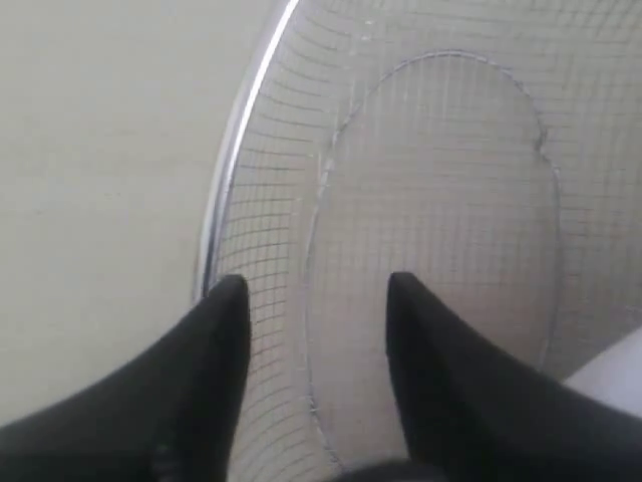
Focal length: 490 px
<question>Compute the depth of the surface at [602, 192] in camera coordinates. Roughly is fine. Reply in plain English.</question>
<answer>Roughly 26 cm.</answer>
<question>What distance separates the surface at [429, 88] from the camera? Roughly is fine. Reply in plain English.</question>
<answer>Somewhere near 24 cm.</answer>
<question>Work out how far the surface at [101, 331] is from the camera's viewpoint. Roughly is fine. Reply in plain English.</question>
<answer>Depth: 22 cm.</answer>
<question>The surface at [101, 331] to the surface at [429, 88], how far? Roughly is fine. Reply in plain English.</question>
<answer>Around 19 cm.</answer>
